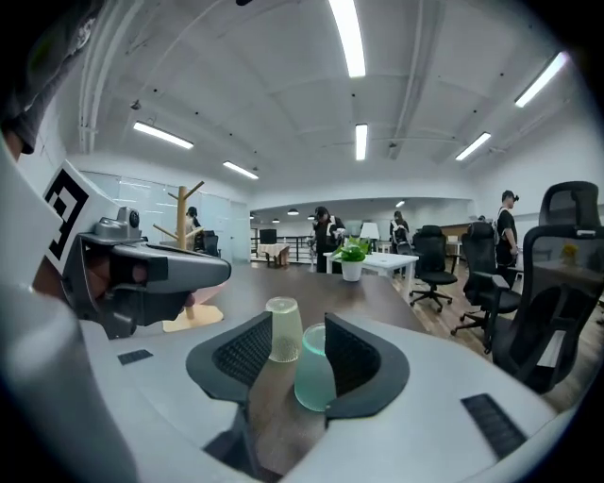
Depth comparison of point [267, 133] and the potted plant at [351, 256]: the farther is point [267, 133].
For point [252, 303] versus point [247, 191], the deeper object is point [247, 191].
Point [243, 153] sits 3.68 metres from the camera.
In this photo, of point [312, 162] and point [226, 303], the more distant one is point [312, 162].
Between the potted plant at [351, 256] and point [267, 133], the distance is 3.92 metres.
